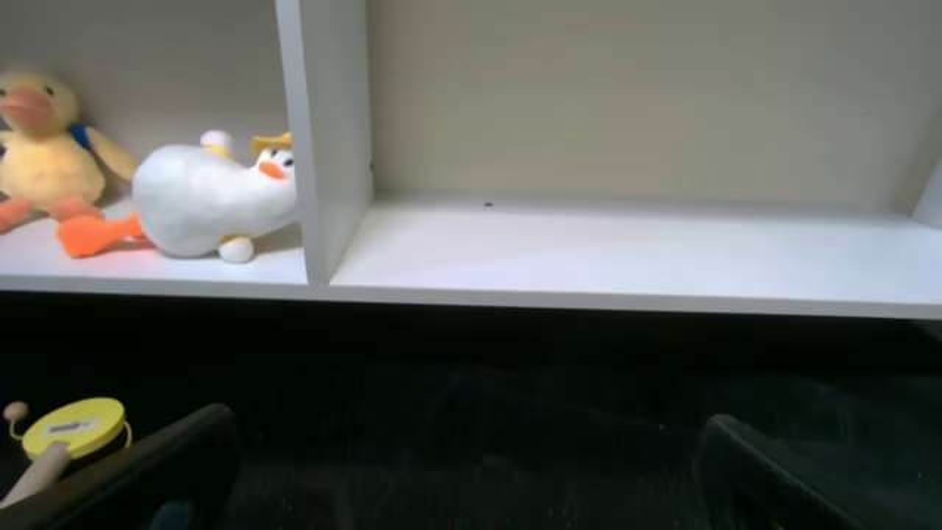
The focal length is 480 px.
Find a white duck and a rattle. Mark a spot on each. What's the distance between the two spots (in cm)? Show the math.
White duck: at (206, 199), depth ≈ 32.1 cm
Rattle: at (66, 432), depth ≈ 29.7 cm
Difference across the image ≈ 16.5 cm
Depth difference = 32.1 - 29.7 = 2.4 cm
Straight-line distance = sqrt(difference across the image^2 + depth difference^2) = sqrt(16.5^2 + 2.4^2) = 16.7 cm
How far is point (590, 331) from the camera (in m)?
0.420
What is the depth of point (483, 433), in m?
0.319
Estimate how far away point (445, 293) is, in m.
0.314
